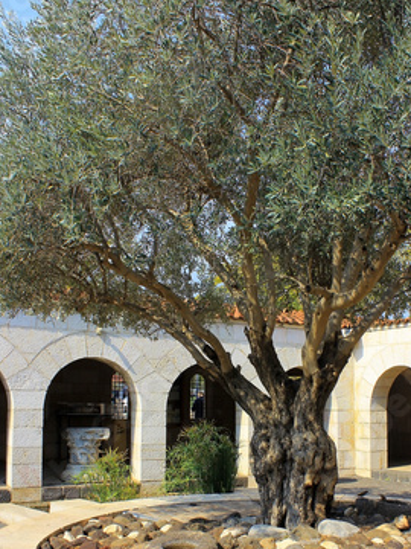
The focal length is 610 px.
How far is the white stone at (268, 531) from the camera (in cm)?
564.5
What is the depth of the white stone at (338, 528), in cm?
562.7
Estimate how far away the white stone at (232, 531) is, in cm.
575.0
